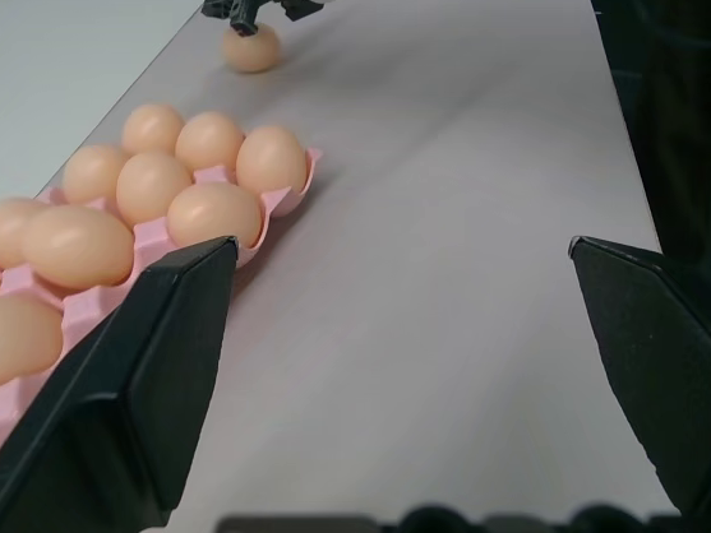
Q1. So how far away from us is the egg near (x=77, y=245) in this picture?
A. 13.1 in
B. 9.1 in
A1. B. 9.1 in

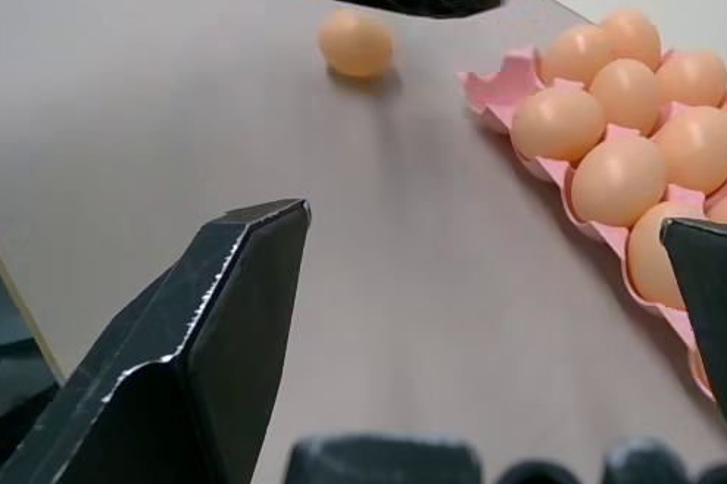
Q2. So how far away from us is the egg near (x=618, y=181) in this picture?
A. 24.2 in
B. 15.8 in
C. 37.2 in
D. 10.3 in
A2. D. 10.3 in

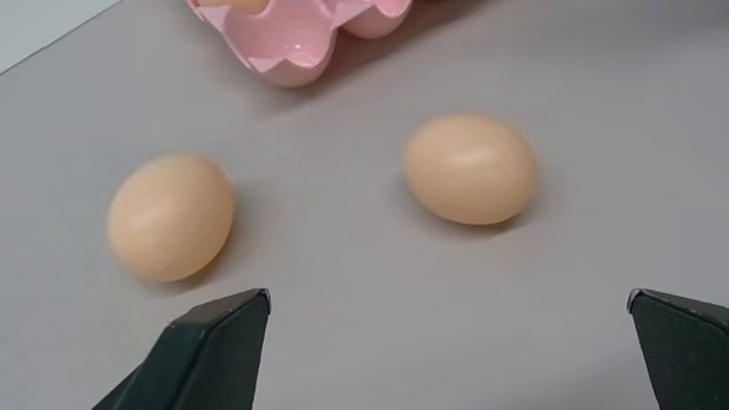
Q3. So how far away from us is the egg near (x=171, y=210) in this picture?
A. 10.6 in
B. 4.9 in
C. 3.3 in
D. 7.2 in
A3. D. 7.2 in

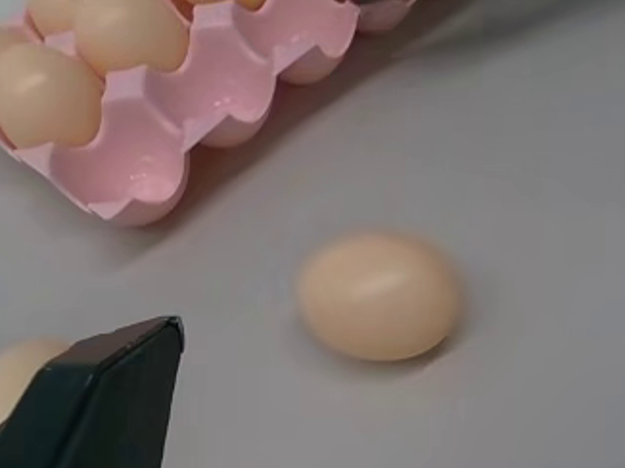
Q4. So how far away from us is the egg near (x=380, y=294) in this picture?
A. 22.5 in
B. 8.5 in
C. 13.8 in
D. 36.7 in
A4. B. 8.5 in

